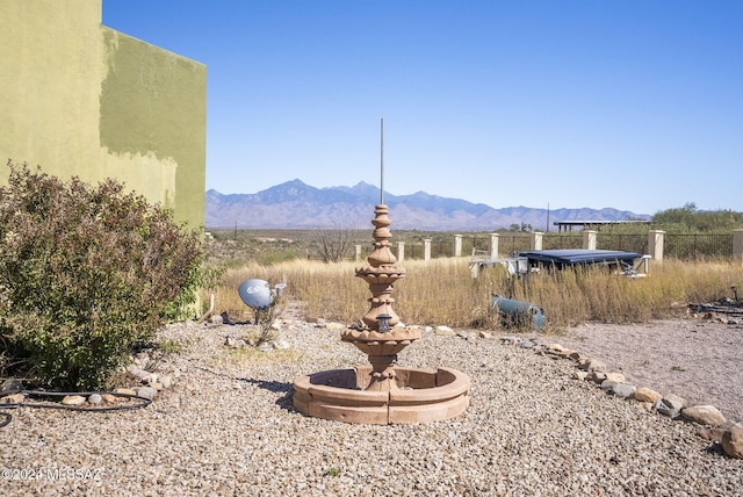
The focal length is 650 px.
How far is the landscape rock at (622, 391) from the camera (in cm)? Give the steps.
Edges: (612, 388), (634, 392)
True span ≈ 24.0 cm
Span in the image = √((634 - 612)² + (392 - 388)²) = 22 px
Distance from the camera = focal length · true span / span in the image = 650 · 24.0 / 22 = 709.1 cm
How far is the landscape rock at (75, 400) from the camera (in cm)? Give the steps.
Edges: (61, 400), (85, 400)
True span ≈ 21.9 cm
Span in the image = 85 - 61 = 24 px
Distance from the camera = focal length · true span / span in the image = 650 · 21.9 / 24 = 593.1 cm
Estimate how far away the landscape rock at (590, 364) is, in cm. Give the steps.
Edges: (577, 364), (606, 366)
True span ≈ 36.6 cm
Span in the image = √((606 - 577)² + (366 - 364)²) = 29 px
Distance from the camera = focal length · true span / span in the image = 650 · 36.6 / 29 = 820.3 cm
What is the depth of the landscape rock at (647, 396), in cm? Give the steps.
Edges: (633, 393), (662, 397)
True span ≈ 29.0 cm
Span in the image = √((662 - 633)² + (397 - 393)²) = 29 px
Distance from the camera = focal length · true span / span in the image = 650 · 29.0 / 29 = 650.0 cm
